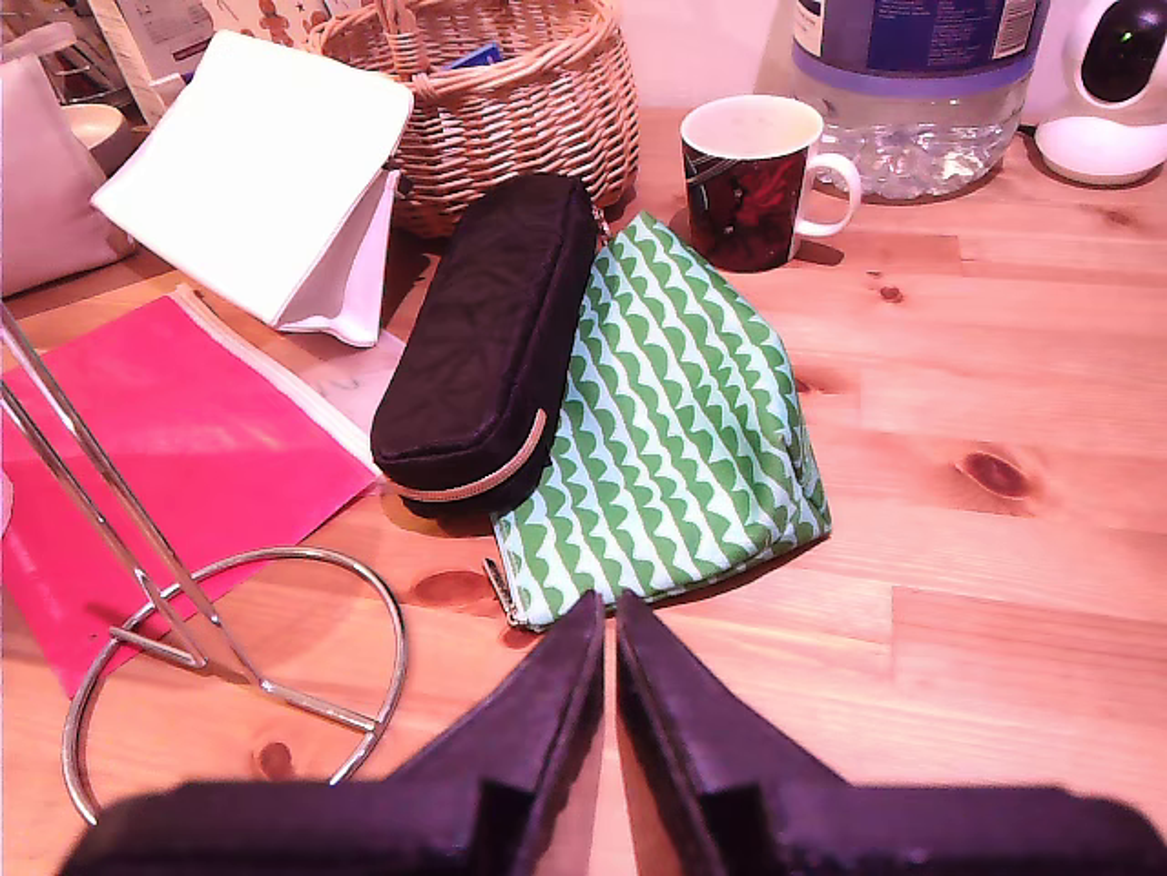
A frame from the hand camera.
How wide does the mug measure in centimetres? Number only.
9.6
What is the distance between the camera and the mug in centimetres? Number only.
46.3
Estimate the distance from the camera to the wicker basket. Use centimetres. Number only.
47.6
